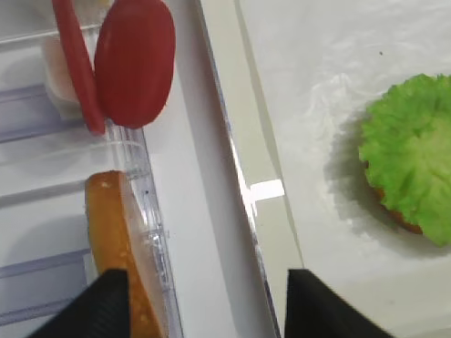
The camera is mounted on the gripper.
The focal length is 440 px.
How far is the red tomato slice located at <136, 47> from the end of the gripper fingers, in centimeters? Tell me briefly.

Something like 18.2 cm.

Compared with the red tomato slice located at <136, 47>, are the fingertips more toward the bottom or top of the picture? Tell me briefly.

The fingertips are nearer the bottom of the picture than the red tomato slice located at <136, 47>.

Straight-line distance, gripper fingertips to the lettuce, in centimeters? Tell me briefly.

Around 23.8 cm to the lettuce.

